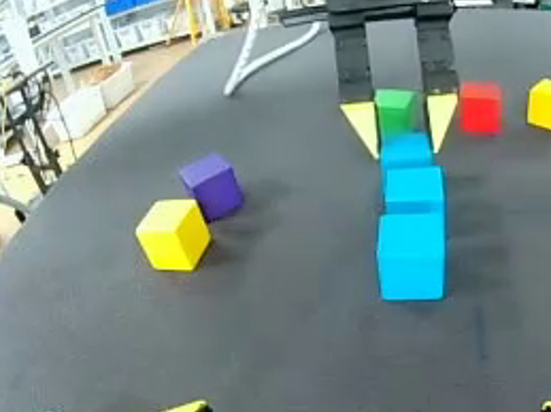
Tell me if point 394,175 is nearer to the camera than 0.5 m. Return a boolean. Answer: True
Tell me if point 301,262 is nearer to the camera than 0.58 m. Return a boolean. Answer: True
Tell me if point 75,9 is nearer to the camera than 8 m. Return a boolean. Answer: True
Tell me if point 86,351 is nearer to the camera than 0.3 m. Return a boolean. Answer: True
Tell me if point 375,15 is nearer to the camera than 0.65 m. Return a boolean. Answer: True
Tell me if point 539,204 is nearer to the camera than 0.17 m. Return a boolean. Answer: False
